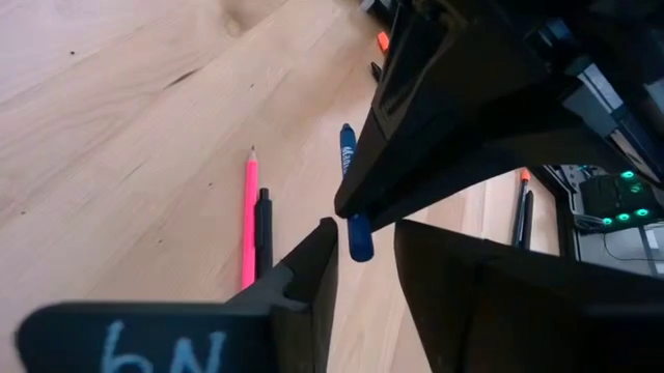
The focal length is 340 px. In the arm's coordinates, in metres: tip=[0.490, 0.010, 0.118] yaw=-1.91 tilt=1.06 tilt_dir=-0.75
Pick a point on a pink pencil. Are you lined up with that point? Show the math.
Pink pencil: pixel (252, 164)
Spot straight below the gripper: (362, 244)
Gap right in the picture ≈ -0.001 m
Gap up in the picture ≈ 0.097 m
Picture right, in the arm's axes = (cos(yaw), sin(yaw)) = (cos(-1.91), sin(-1.91)) = (-0.333, -0.943)
Picture up, in the arm's axes = (-sin(yaw), cos(yaw)) = (0.943, -0.333)
Move = gap right × picture right + gap up × picture up = -0.001 × (-0.333, -0.943) + 0.097 × (0.943, -0.333) = (0.092, -0.031) m
New position = tip + move = (0.490, 0.010) + (0.092, -0.031) = (0.582, -0.021) m
Distance to move = √(0.092² + (-0.031)²) = 0.097 m
Lined up (within 0.02 m)? 0.097 ≥ 0.02, so no
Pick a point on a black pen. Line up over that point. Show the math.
Black pen: pixel (264, 205)
Spot straight below the gripper: (362, 244)
Gap right in the picture ≈ 0.010 m (measured in the arm's xy plane; from this camera angle, the point appears left of the landing spot)
Gap up in the picture ≈ 0.067 m
Picture right, in the arm's axes = (cos(yaw), sin(yaw)) = (cos(-1.91), sin(-1.91)) = (-0.333, -0.943)
Picture up, in the arm's axes = (-sin(yaw), cos(yaw)) = (0.943, -0.333)
Move = gap right × picture right + gap up × picture up = 0.010 × (-0.333, -0.943) + 0.067 × (0.943, -0.333) = (0.060, -0.032) m
New position = tip + move = (0.490, 0.010) + (0.060, -0.032) = (0.550, -0.022) m
Distance to move = √(0.060² + (-0.032)²) = 0.068 m
Lined up before the move (within 0.02 m)? 0.068 ≥ 0.02, so no
